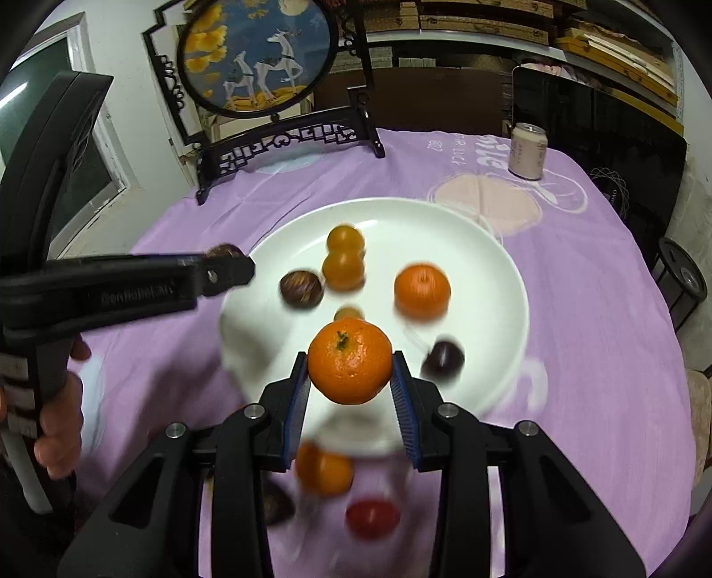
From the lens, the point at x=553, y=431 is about 136 mm away.
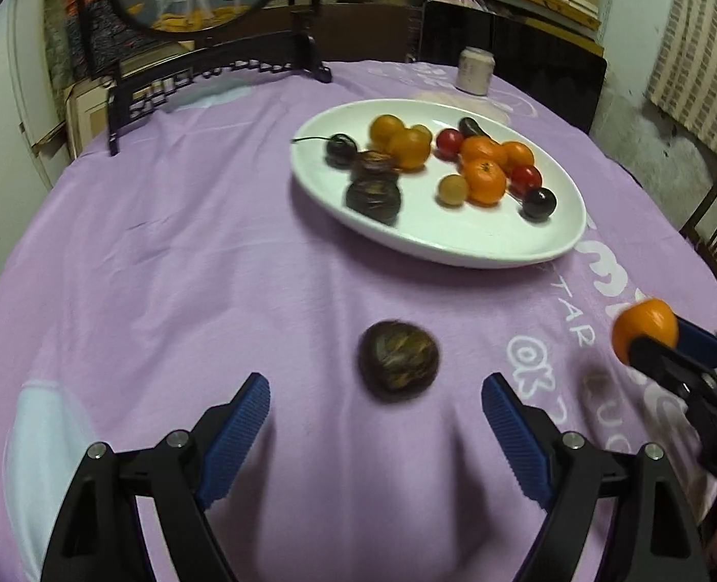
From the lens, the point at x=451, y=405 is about 146 mm away.
